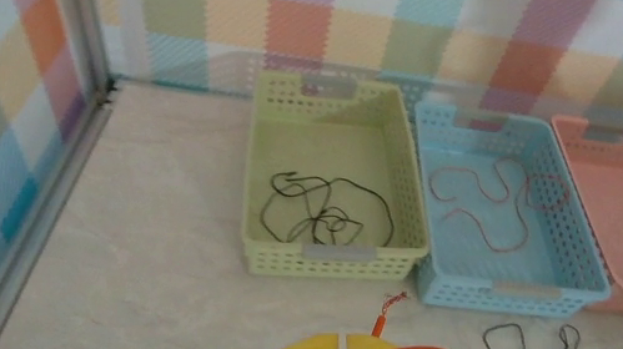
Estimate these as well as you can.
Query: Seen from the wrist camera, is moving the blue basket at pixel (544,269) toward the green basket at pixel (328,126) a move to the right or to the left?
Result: Left.
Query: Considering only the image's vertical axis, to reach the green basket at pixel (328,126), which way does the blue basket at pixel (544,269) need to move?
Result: Up.
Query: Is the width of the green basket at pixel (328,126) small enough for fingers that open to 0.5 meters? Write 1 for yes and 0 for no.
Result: 1
